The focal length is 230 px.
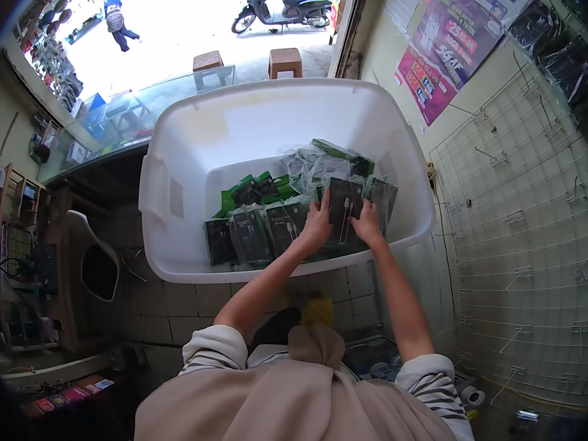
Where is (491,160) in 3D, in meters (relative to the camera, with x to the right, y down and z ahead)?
(0.628, -0.185, 0.494)

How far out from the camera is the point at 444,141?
2.305ft

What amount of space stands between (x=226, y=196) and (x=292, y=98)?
1.448 ft

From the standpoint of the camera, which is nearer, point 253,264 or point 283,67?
point 253,264

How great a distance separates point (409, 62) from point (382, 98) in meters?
0.512

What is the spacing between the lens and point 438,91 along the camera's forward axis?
0.657 meters

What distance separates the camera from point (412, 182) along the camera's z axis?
0.551 m

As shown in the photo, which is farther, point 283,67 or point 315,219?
point 283,67

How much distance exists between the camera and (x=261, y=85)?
55.1 centimetres

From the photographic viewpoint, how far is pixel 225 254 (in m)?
0.758

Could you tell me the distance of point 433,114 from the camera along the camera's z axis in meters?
0.744

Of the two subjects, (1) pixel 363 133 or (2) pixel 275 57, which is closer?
(1) pixel 363 133

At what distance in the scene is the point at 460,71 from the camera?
0.498m

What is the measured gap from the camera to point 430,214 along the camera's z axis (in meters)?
0.488

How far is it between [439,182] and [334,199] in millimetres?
588

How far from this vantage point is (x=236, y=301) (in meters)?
0.343

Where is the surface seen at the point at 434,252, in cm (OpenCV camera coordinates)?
(64.8, 15.5, 89.4)

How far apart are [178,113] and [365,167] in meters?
0.653

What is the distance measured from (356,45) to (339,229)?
1.390 meters

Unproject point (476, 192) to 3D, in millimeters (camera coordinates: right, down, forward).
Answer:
(637, -94, 596)

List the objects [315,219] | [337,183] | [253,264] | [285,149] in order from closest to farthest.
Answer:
[315,219], [337,183], [253,264], [285,149]

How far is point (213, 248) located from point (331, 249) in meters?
0.402

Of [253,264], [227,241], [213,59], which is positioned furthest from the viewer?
[213,59]
